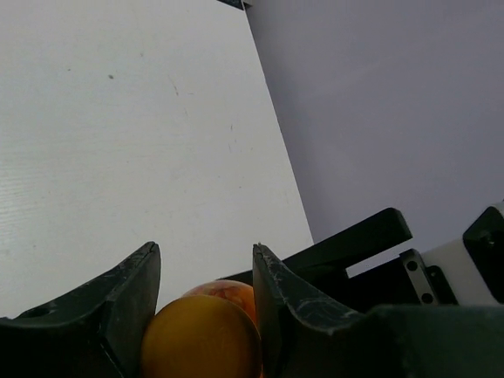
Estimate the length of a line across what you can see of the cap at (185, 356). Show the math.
True span ≈ 3.7 cm
Opposite edges: (141, 356), (260, 356)
Span in the image = 260 - 141 = 119 px
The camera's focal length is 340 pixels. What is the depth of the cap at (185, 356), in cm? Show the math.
Distance from the camera = focal length × true span / span in the image = 340 × 3.7 / 119 = 10.6 cm
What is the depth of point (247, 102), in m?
0.664
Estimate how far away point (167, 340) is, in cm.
10.4
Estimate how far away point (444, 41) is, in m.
0.572
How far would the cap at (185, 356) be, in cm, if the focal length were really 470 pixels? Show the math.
Distance from the camera = focal length × true span / span in the image = 470 × 3.7 / 119 = 14.6 cm
